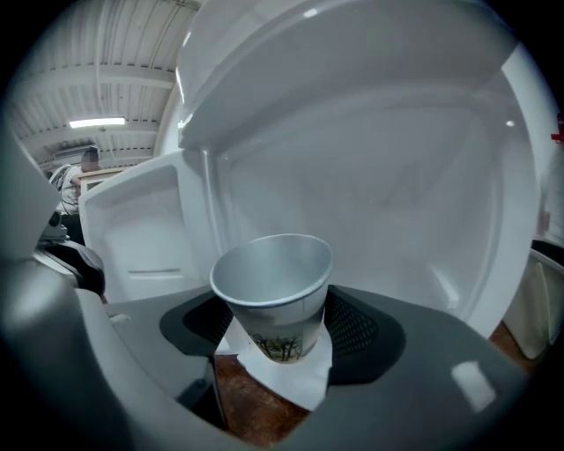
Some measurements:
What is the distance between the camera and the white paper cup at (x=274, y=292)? 99 mm.
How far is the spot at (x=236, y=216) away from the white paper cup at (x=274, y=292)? 113 mm.
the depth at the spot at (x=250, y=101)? 85 mm.
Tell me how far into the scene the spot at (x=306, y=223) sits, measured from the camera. 272 mm.
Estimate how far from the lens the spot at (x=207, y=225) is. 158 mm.
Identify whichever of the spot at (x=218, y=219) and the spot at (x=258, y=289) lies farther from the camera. The spot at (x=218, y=219).
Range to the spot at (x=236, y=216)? 173 mm.
